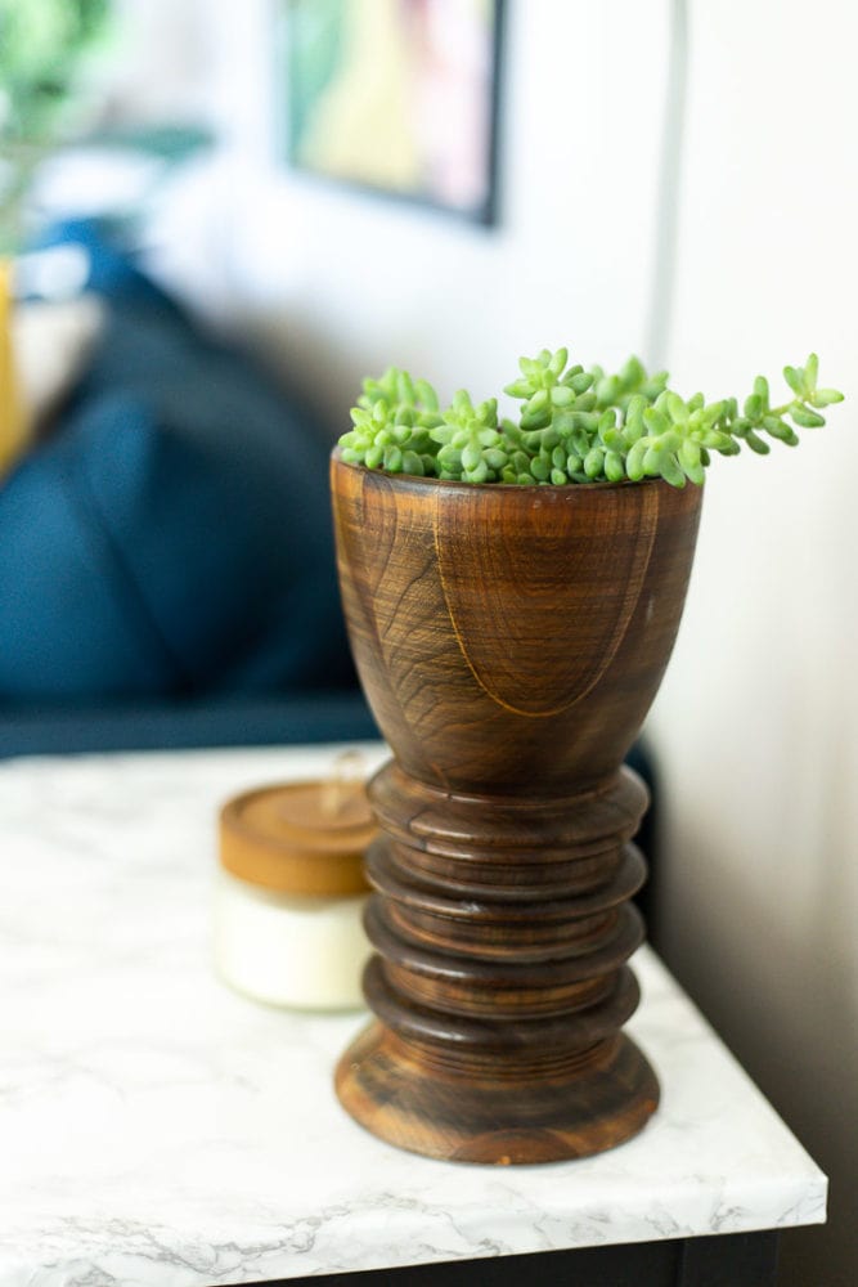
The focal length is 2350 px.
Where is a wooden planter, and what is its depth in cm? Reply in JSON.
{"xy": [506, 803], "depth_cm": 85.5}
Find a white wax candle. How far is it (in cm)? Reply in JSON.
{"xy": [290, 945], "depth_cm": 97.9}
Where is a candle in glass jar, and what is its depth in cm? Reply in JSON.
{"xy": [295, 895], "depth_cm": 98.1}
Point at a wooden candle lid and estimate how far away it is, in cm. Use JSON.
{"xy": [299, 837], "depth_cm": 99.8}
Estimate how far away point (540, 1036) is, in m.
0.88
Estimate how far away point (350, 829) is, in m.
1.00
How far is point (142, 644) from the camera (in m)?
1.27
